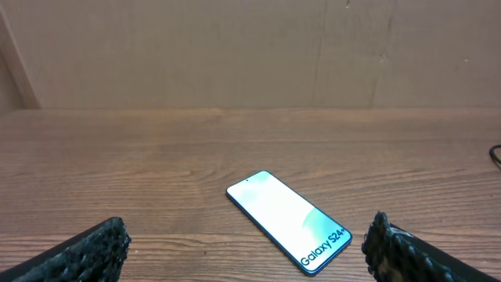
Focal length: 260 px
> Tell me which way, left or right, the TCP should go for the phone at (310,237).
right
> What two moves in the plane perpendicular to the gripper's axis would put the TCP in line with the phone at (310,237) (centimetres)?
right 6.6 centimetres and down 14.8 centimetres
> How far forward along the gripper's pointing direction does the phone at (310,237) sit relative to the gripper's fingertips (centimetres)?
13.6 centimetres
